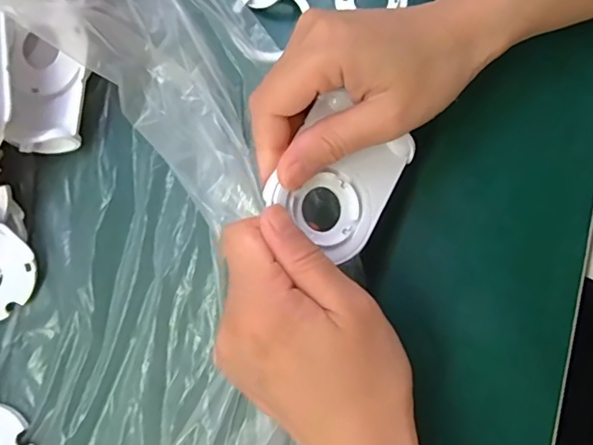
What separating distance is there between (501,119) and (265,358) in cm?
18.9

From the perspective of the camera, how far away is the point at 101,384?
313mm

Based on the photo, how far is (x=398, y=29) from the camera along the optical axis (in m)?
0.221

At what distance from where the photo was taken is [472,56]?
23.3 cm

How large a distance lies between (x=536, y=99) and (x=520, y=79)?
0.015m

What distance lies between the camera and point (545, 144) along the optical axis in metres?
0.291

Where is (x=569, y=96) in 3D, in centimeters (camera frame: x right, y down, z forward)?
(16.1, -7.4, 28.6)

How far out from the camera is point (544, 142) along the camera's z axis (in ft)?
0.956

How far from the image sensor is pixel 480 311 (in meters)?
0.288

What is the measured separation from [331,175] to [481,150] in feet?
0.338

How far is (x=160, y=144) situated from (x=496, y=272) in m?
0.208

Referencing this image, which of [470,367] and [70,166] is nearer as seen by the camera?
[470,367]

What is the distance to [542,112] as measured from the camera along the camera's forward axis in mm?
290

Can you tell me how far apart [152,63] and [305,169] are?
150 mm

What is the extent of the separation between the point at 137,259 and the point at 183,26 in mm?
138

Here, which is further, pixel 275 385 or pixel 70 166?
pixel 70 166

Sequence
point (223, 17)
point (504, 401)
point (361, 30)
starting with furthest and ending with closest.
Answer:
1. point (223, 17)
2. point (504, 401)
3. point (361, 30)

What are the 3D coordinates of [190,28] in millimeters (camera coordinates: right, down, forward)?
(-62, -116, 308)

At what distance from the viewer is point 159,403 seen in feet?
1.009

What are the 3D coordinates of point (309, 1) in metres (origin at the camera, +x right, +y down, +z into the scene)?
(0.009, -0.140, 0.319)

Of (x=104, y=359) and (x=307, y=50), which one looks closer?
(x=307, y=50)

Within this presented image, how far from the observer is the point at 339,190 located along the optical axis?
25.7 cm

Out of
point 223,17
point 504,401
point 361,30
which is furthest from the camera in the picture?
point 223,17
